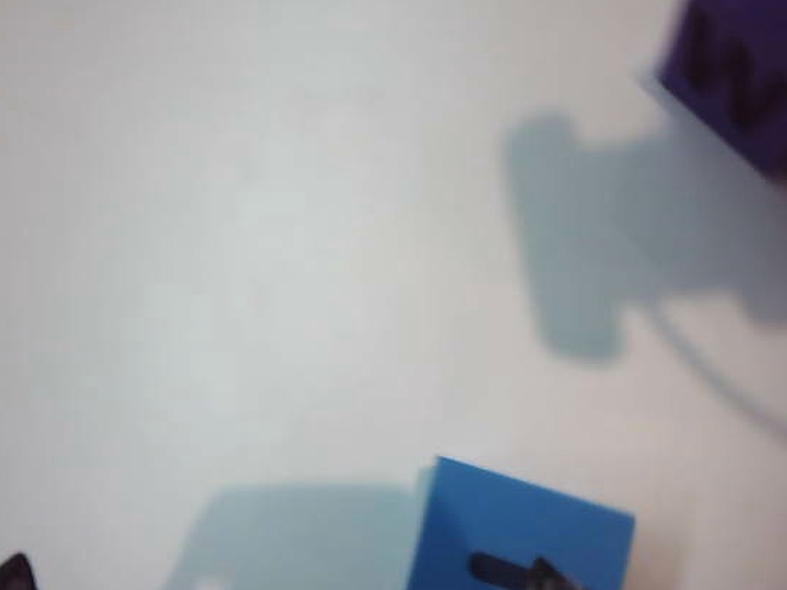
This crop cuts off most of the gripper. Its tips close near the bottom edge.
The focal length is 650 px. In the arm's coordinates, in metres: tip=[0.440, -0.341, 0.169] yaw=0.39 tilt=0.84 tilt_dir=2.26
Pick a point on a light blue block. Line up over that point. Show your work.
Light blue block: pixel (515, 563)
Spot straight below the gripper: (401, 553)
Offset right in the picture ≈ 0.029 m
Offset up in the picture ≈ -0.001 m
Picture right, in the arm's axes = (cos(yaw), sin(yaw)) = (cos(0.39), sin(0.39)) = (0.925, 0.380)
Picture up, in the arm's axes = (-sin(yaw), cos(yaw)) = (-0.380, 0.925)
Move = offset right · picture right + offset up · picture up = 0.029 · (0.925, 0.380) + (-0.001) · (-0.380, 0.925) = (0.027, 0.010) m
New position = tip + move = (0.440, -0.341) + (0.027, 0.010) = (0.467, -0.331) m
Distance to move = √(0.027² + 0.010²) = 0.029 m
Lined up already (within 0.02 m)? 0.029 ≥ 0.02, so no
